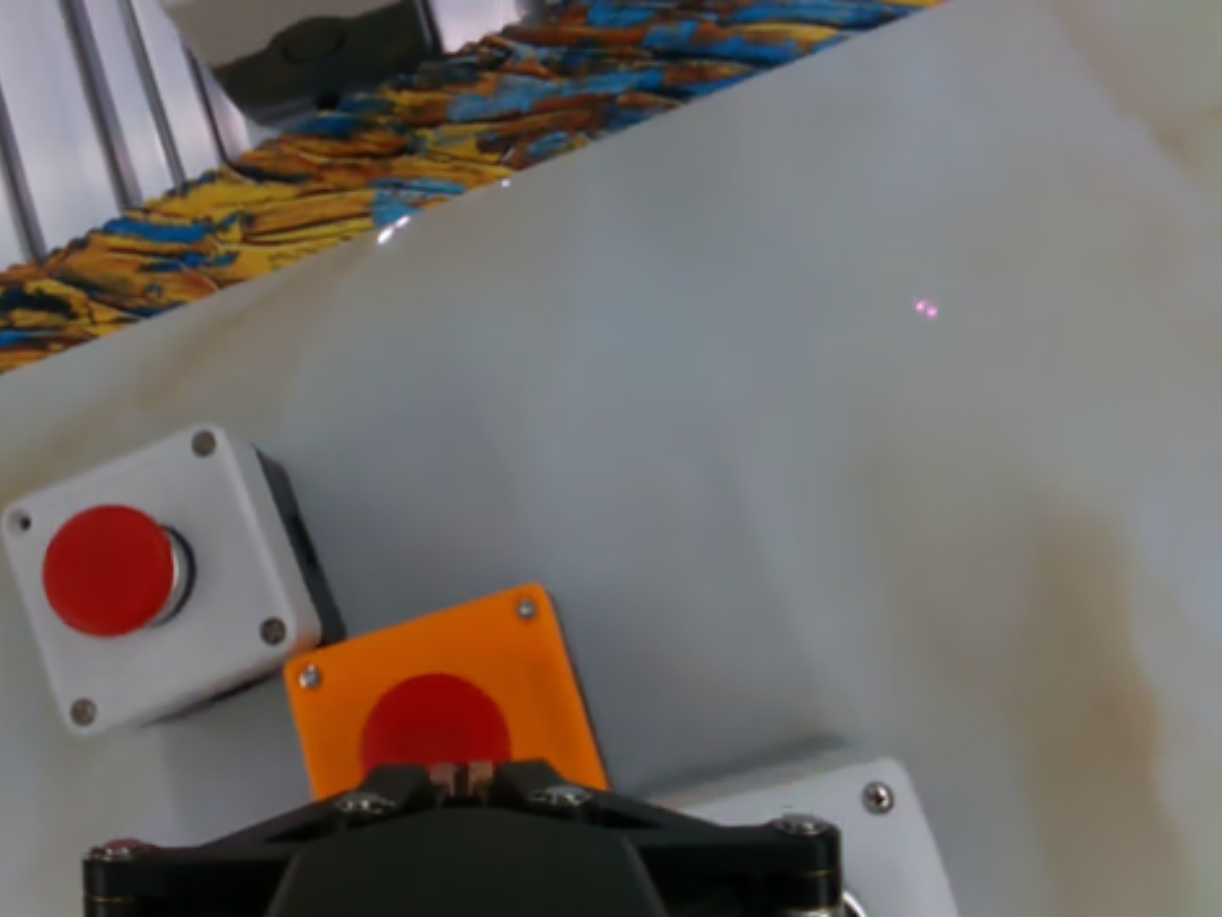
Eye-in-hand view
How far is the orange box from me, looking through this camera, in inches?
12.0
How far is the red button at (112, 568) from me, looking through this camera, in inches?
12.2
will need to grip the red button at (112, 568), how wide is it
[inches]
1.4
